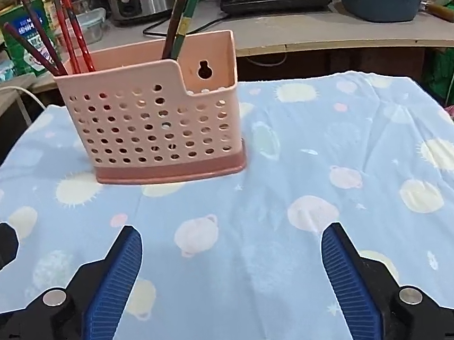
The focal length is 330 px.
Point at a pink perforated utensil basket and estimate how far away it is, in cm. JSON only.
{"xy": [151, 121], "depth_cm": 32.3}
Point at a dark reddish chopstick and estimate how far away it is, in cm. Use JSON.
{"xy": [33, 52], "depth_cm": 27.2}
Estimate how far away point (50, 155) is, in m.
0.430
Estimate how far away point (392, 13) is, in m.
0.648
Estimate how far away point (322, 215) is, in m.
0.300
